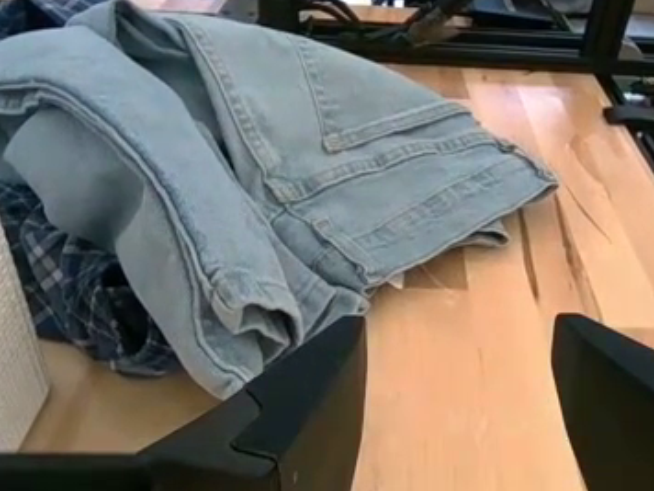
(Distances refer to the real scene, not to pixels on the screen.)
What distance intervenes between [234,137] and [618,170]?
354 mm

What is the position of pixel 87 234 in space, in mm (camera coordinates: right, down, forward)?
(-125, -6, 326)

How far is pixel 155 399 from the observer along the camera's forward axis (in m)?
0.344

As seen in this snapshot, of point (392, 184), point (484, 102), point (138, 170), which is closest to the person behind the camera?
point (138, 170)

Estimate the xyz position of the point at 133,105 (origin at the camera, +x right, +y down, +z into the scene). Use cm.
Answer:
(-9.6, -7.0, 30.8)

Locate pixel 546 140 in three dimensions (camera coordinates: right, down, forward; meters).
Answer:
(0.209, -0.100, 0.545)

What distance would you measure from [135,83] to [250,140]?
0.221 feet

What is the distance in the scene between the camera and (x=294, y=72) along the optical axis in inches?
15.26

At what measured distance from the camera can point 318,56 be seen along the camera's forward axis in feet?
1.328

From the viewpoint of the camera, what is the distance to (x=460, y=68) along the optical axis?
0.661 meters

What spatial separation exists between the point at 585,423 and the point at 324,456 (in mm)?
40

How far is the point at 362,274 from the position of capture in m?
0.367

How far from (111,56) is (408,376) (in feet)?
0.815

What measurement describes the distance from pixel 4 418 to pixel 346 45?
515mm

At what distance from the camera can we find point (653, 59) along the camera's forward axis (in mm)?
652

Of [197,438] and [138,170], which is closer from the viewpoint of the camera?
[197,438]

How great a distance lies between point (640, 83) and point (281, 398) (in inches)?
28.38

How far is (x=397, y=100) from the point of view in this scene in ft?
1.365

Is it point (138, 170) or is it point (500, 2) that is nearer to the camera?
point (138, 170)

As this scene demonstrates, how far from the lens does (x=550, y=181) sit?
42.0 centimetres

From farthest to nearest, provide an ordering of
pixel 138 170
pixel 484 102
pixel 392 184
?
1. pixel 484 102
2. pixel 392 184
3. pixel 138 170

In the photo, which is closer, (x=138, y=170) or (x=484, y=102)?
(x=138, y=170)

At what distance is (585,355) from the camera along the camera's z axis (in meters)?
0.084
